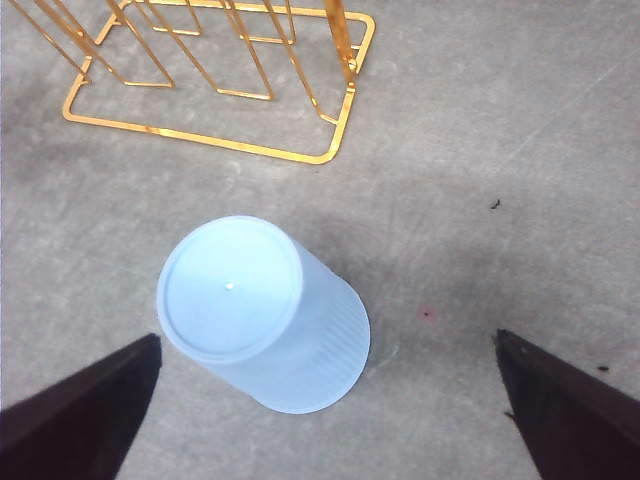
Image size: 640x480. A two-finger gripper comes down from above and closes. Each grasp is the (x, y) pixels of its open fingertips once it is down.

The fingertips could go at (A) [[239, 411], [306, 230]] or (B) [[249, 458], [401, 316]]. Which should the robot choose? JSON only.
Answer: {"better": "A", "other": "slips"}

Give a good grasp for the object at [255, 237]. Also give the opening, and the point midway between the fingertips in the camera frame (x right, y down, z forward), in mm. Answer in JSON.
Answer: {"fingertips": [[214, 399], [318, 236]], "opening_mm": 79, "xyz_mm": [-25, 31, 190]}

